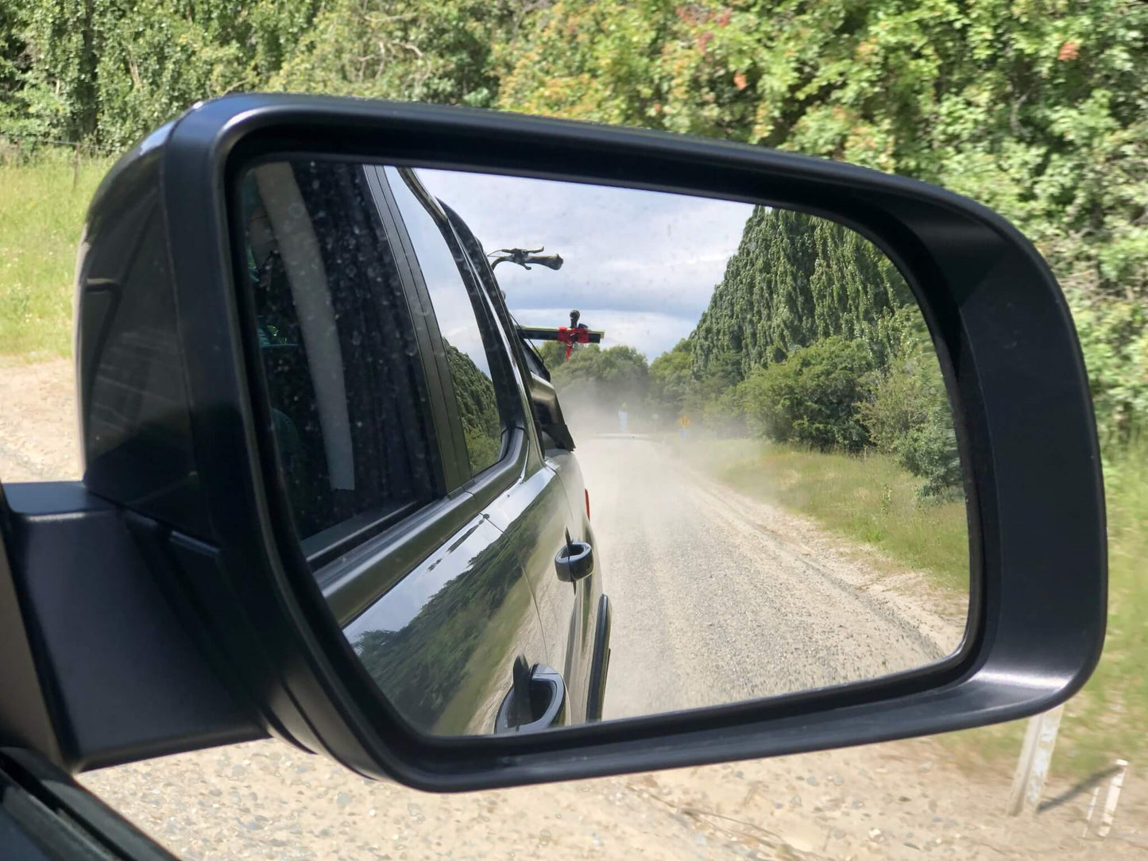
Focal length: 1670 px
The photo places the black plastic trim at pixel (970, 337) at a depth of 0.479 meters.
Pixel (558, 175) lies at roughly 0.438 meters from the camera.
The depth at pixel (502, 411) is 0.509 meters.
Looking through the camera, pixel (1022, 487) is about 0.477 meters away.
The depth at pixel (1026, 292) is 0.460 meters.
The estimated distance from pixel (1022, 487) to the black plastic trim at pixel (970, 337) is 0.046 meters.
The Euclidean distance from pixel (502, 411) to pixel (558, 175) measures 0.096 meters.
